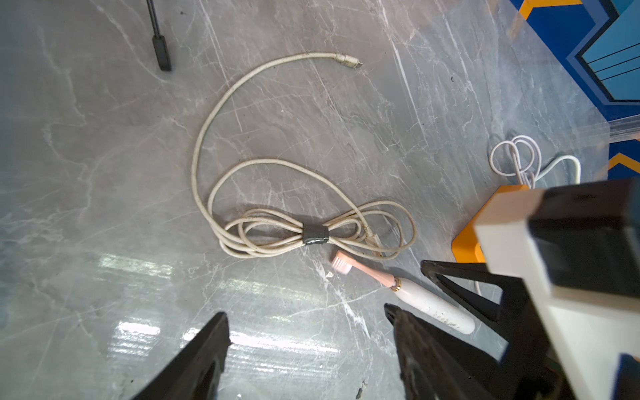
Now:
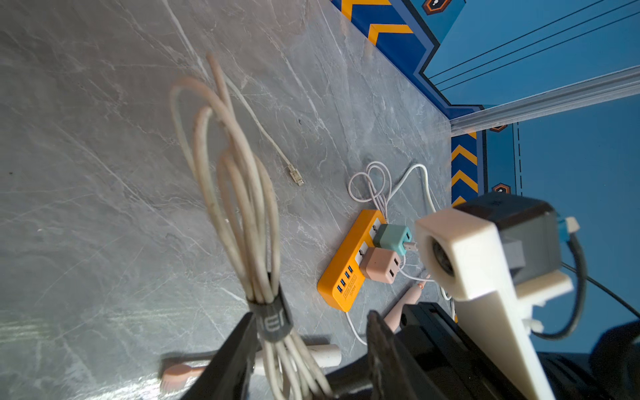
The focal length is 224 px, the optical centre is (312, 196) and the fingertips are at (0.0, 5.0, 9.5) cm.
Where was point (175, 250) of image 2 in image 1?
[351, 158]
